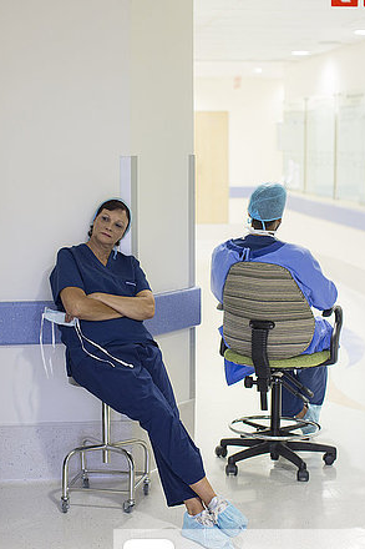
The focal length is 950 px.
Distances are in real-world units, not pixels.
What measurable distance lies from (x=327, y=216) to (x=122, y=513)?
9609 mm

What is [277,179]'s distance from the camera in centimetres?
1739

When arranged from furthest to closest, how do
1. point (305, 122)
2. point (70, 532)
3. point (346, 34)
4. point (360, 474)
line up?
point (305, 122) → point (346, 34) → point (360, 474) → point (70, 532)

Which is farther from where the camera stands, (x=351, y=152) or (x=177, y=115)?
(x=351, y=152)

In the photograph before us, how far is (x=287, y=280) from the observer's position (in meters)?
4.11

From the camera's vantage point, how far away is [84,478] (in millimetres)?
4203

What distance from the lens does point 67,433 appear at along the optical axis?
14.0 feet

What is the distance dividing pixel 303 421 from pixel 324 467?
0.36 meters

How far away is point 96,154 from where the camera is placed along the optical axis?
418cm

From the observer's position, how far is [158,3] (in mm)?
4291

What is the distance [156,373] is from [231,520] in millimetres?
683

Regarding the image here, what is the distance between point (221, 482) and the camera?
4289 mm

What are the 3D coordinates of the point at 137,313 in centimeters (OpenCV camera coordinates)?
(-18, 16, 388)

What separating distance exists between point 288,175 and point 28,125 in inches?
467

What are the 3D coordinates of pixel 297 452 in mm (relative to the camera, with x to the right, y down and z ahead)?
(572, 885, 4723)

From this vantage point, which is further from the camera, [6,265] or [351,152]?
[351,152]

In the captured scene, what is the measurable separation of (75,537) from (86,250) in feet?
3.85

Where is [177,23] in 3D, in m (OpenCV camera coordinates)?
(-0.02, -1.15, 4.43)

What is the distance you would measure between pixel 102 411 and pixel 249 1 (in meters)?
4.50

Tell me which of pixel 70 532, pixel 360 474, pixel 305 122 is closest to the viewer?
pixel 70 532

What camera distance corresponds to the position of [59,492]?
4160mm

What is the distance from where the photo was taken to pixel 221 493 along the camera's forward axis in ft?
13.6

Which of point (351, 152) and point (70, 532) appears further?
point (351, 152)
